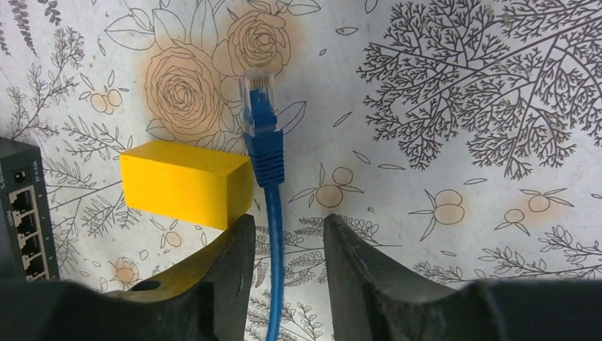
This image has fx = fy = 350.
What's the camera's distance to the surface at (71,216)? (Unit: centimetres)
Its depth is about 19.7 centimetres.
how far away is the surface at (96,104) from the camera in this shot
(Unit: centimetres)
Depth: 16.5 centimetres.
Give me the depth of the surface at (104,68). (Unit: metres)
About 0.158 metres from the camera.
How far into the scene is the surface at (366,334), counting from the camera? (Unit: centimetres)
That's 6.4 centimetres.
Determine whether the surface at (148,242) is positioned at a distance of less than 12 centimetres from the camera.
no
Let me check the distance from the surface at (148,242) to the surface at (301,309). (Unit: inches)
Around 3.5 inches.
